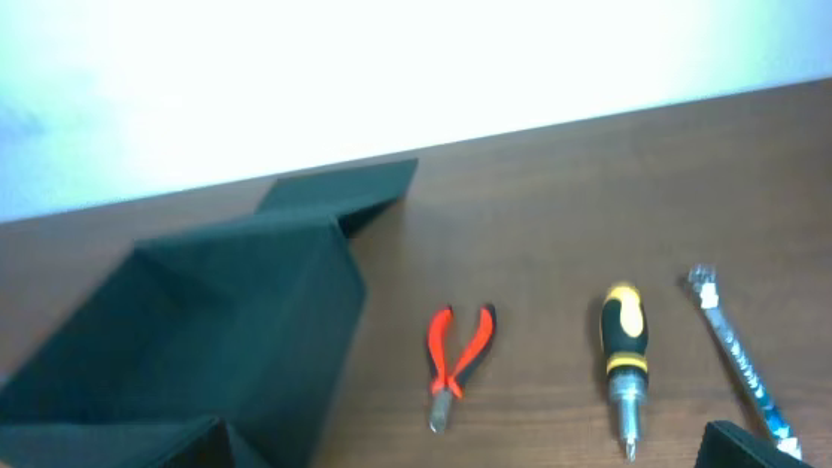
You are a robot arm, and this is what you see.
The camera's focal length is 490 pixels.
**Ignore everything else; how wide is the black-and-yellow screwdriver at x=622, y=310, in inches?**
About 0.9 inches.

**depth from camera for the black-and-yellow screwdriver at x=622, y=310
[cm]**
It's roughly 32.2 centimetres from the lens.

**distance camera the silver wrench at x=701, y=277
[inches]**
It's about 14.3 inches away.

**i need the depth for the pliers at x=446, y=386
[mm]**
331 millimetres.

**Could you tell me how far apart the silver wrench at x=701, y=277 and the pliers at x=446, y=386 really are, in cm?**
The distance is about 20.6 centimetres.

